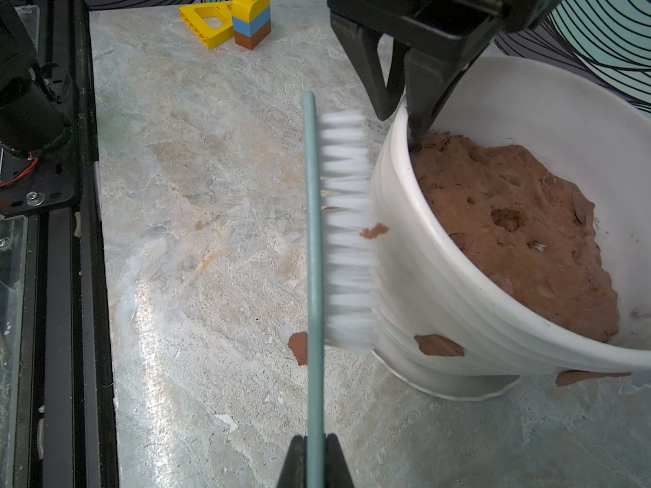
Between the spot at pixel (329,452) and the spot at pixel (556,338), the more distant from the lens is the spot at pixel (556,338).
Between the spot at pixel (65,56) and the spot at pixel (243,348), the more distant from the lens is the spot at pixel (65,56).
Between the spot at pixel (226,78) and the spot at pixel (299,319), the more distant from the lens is the spot at pixel (226,78).
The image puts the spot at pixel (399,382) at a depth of twenty-six centimetres.
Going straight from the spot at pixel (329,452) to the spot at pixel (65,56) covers fifty-five centimetres.
